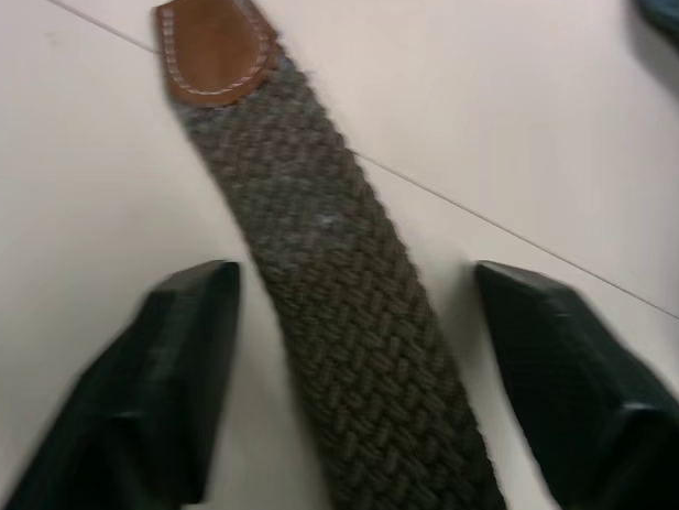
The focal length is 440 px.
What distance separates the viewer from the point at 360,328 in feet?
0.262

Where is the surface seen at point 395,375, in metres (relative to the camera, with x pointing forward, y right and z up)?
(0.078, 0.010, -0.021)

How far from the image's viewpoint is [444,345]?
0.083 meters

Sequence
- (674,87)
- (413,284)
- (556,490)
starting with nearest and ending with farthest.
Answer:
1. (556,490)
2. (413,284)
3. (674,87)

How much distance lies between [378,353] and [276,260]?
2.9cm

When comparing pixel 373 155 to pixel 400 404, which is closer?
pixel 400 404

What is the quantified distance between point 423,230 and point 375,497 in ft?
0.189

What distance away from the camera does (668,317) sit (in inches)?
4.17

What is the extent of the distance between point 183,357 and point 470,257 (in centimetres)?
7.1

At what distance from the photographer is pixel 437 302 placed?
10.1 centimetres

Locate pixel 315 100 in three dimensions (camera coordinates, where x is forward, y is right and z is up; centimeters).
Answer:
(10.4, -0.6, 3.7)

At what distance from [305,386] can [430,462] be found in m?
0.030

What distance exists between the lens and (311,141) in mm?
100

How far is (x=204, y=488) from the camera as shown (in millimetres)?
66

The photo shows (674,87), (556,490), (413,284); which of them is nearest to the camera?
(556,490)

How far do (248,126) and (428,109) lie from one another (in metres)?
0.046

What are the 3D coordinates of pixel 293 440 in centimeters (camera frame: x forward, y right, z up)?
(9.1, -1.0, -3.9)

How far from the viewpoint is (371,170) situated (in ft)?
0.344

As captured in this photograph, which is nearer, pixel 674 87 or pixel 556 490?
pixel 556 490

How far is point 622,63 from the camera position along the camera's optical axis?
0.123 m

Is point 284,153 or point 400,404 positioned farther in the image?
point 284,153

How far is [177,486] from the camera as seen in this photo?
0.197 feet

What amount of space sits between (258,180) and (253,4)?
48 mm
